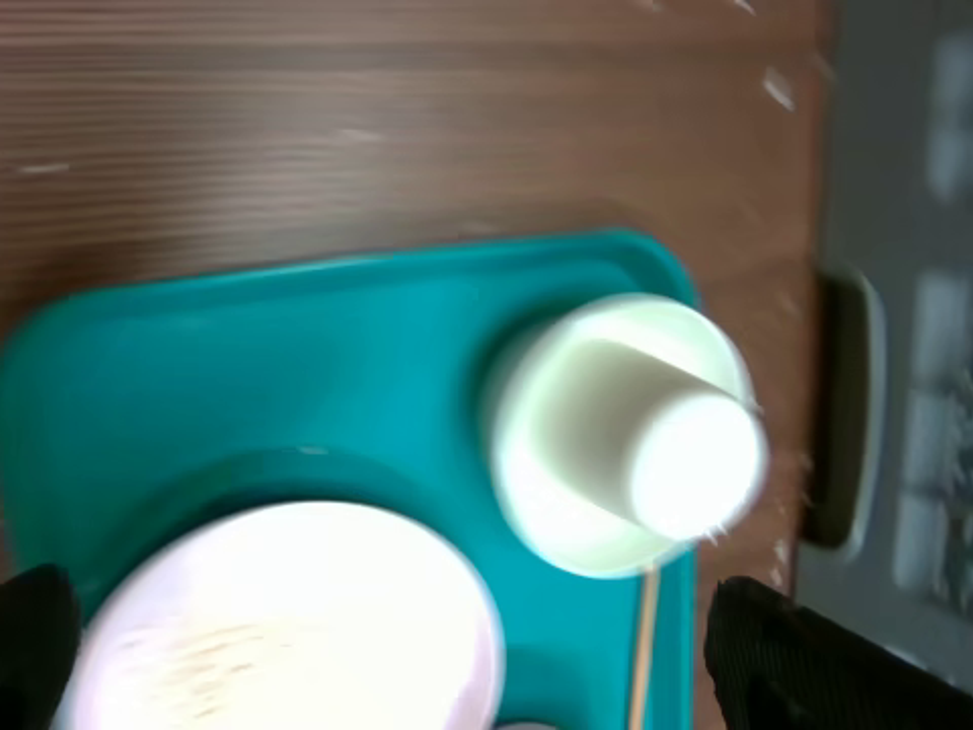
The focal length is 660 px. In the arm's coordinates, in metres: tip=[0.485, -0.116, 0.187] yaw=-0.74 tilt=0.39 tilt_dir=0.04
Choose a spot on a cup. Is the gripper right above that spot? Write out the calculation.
Cup: pixel (686, 457)
Where the gripper would land: (264, 367)
Error right in the picture: about 0.138 m
Error up in the picture: about -0.023 m
Picture right, in the arm's axes = (cos(yaw), sin(yaw)) = (cos(-0.74), sin(-0.74)) = (0.738, -0.674)
Picture up, in the arm's axes = (-sin(yaw), cos(yaw)) = (0.674, 0.738)
Move = error right * picture right + error up * picture up = 0.138 * (0.738, -0.674) + (-0.023) * (0.674, 0.738) = (0.086, -0.110) m
Goal = tip + move = (0.485, -0.116) + (0.086, -0.110) = (0.571, -0.226) m
Distance to move = sqrt(0.086^2 + (-0.110)^2) = 0.140 m
Lined up (within 0.02 m)? 0.140 >= 0.02, so no
